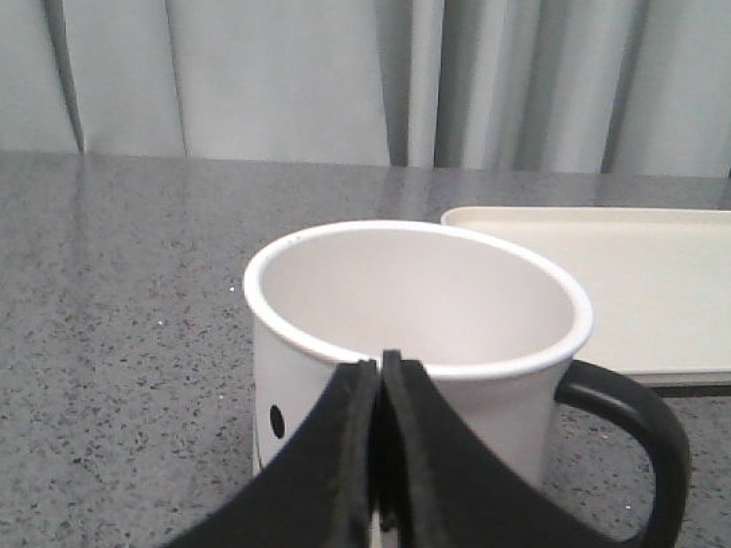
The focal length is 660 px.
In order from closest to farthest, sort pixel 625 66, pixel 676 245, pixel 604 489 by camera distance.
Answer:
pixel 604 489 → pixel 676 245 → pixel 625 66

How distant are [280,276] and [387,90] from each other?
1.435ft

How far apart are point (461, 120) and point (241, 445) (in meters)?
0.459

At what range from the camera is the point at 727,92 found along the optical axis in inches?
24.69

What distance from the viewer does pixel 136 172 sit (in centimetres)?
54.5

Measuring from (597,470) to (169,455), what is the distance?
0.510 feet

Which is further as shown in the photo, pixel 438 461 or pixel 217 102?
pixel 217 102

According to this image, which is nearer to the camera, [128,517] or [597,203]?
[128,517]

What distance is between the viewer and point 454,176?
23.67 inches

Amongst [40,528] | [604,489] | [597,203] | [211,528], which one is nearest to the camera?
[211,528]

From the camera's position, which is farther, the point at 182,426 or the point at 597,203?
the point at 597,203

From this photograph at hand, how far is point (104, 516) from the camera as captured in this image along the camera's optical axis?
0.213m

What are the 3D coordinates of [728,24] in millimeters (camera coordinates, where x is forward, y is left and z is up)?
(604, -338, 232)

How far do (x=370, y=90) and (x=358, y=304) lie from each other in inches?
15.99

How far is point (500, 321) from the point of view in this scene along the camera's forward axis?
210 mm

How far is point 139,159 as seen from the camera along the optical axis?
1.900 ft

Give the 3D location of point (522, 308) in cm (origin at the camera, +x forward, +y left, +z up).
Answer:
(20.2, -4.8, -1.1)

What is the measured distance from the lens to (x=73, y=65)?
551 millimetres

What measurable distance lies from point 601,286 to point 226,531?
365 mm

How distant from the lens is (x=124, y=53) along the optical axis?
1.808 ft

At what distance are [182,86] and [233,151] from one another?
6.9cm

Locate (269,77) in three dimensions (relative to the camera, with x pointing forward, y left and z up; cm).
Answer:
(57.4, 8.4, 17.2)

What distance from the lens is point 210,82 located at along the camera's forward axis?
0.572 m
